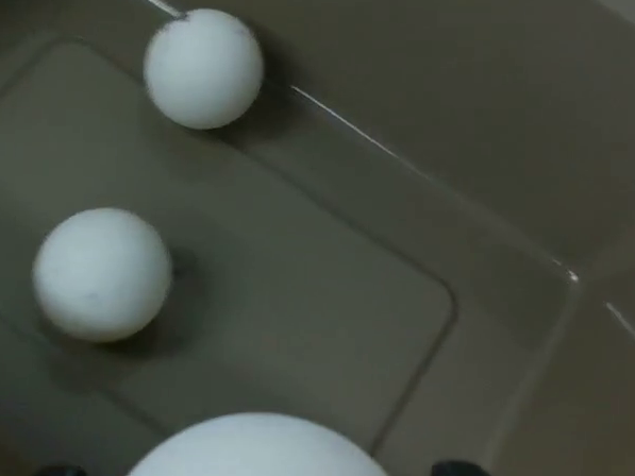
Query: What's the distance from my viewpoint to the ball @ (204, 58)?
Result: 0.318 m from the camera.
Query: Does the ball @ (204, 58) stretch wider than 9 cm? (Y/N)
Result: N
